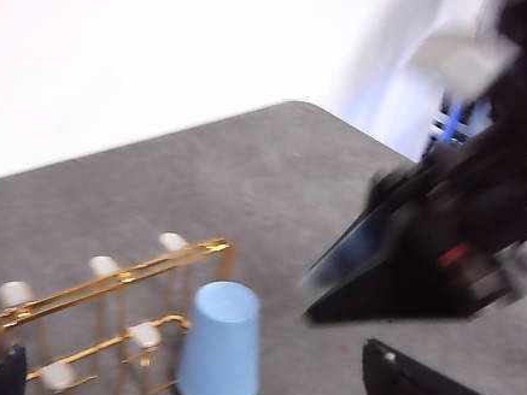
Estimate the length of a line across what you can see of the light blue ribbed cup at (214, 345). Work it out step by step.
True span ≈ 6.9 cm
Endpoints: (183, 345), (256, 347)
Span in pixels = sqrt((256 - 183)^2 + (347 - 345)^2) = 73 px
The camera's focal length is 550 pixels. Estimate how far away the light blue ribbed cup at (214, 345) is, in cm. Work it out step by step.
Depth = focal length * true span / span in pixels = 550 * 6.9 / 73 = 52.0 cm
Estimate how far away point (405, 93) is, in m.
1.448
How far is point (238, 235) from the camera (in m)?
0.805
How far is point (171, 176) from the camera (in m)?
0.901
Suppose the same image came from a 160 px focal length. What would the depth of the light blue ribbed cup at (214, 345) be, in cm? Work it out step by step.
Depth = focal length * true span / span in pixels = 160 * 6.9 / 73 = 15.1 cm
